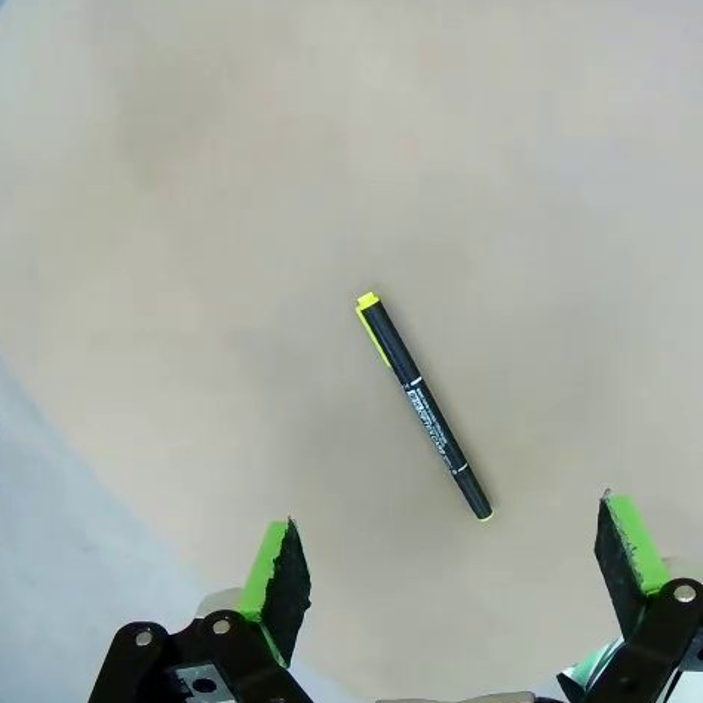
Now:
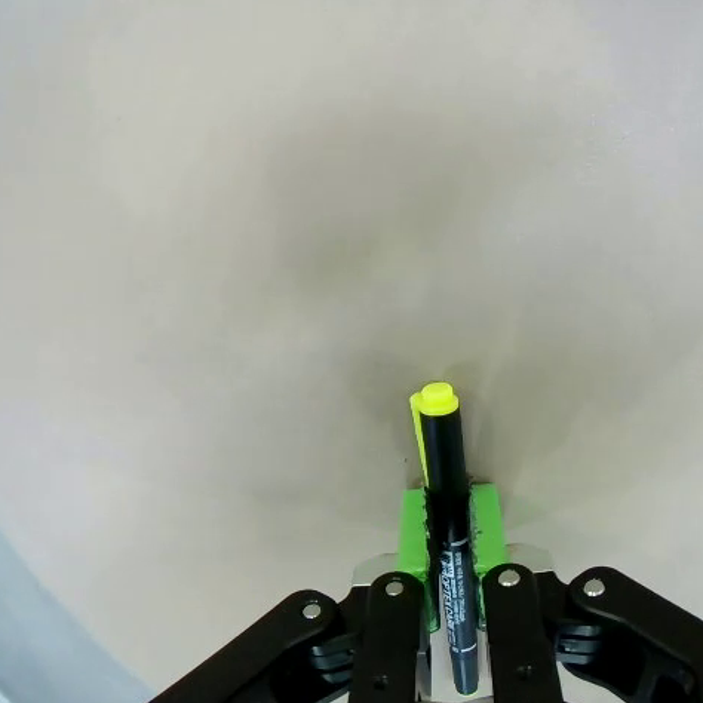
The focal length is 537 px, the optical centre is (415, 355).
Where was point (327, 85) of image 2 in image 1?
[292, 153]
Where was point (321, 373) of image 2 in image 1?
[321, 304]
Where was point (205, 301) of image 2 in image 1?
[251, 281]
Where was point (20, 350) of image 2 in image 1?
[135, 347]
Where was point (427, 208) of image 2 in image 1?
[356, 201]
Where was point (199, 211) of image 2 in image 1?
[240, 233]
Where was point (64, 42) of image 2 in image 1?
[139, 156]
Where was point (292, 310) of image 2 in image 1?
[299, 273]
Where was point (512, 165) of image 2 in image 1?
[392, 168]
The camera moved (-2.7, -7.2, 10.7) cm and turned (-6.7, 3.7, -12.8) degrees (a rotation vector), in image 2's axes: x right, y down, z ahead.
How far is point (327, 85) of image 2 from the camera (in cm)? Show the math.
In image 1: (292, 153)
Lens distortion: too large to triangulate
Estimated depth ≈ 12.1 cm
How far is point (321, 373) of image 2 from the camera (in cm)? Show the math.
In image 1: (321, 304)
Lens distortion: small
Corrected for the turn = (321, 304) rotated by (6.7, -3.7, 12.8) degrees = (304, 215)
Shift in y = 215 − 373 = -158 px
Pixels from centre = 215 − 355 = -140 px
Depth = (focal length × move down − pixels from centre × move ahead) / shift = (537 × (-7.2) − (-140) × 10.7) / (-158) = (-3866.4 − (-1498)) / (-158) = -2368.4 / (-158) = 15.0 cm
